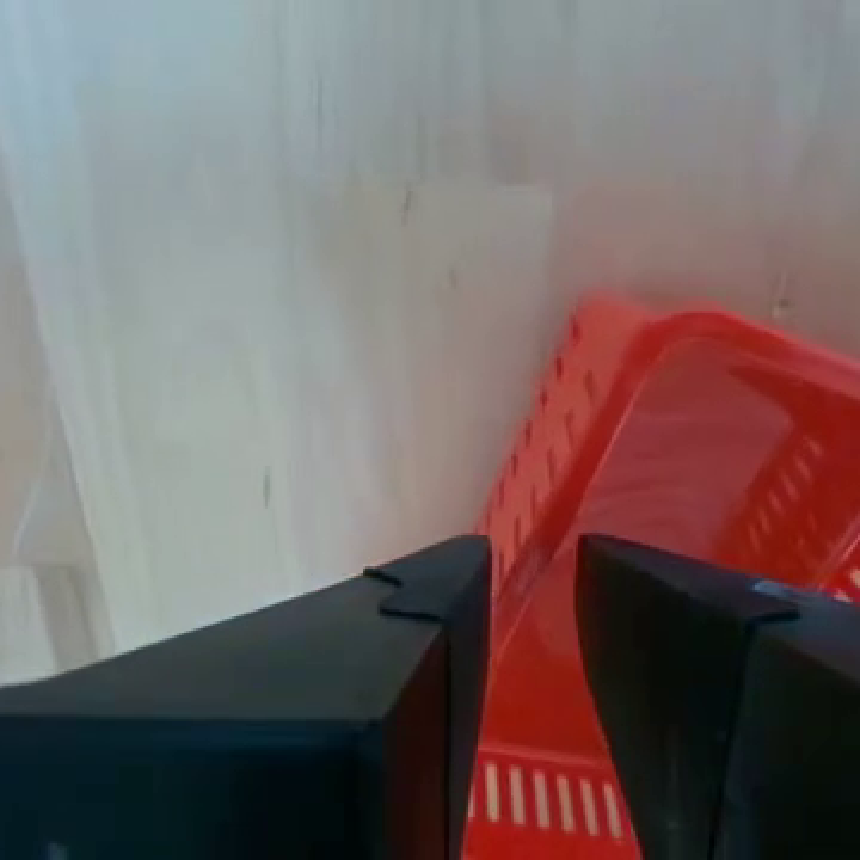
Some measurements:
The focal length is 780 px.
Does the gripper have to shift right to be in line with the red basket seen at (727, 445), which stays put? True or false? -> true
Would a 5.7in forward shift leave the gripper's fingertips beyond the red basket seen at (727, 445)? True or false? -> true
